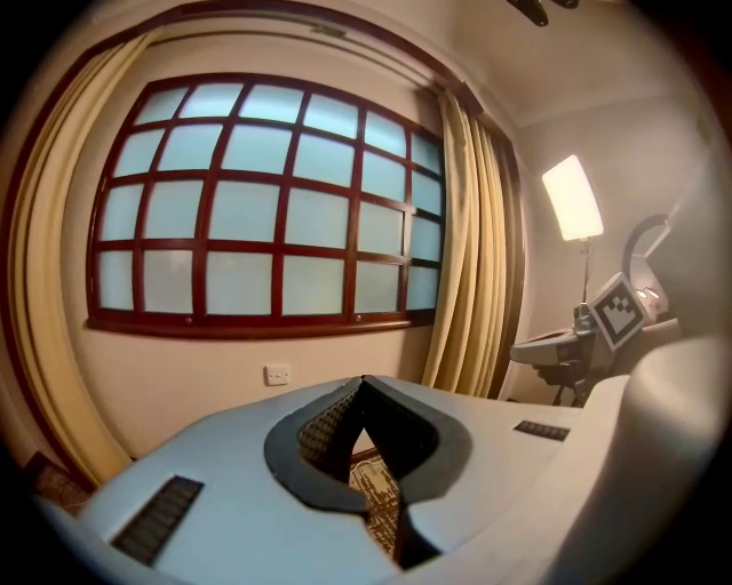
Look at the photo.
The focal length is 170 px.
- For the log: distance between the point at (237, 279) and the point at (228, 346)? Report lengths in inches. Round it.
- Straight line: 10 inches.
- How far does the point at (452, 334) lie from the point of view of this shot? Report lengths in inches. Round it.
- The point at (452, 334) sits about 32 inches away.
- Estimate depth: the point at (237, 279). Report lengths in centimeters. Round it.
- About 51 centimeters.
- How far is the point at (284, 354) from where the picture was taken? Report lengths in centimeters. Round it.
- The camera is 59 centimeters from the point at (284, 354).
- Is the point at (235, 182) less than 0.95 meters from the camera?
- Yes.
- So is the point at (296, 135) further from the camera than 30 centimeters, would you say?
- Yes.
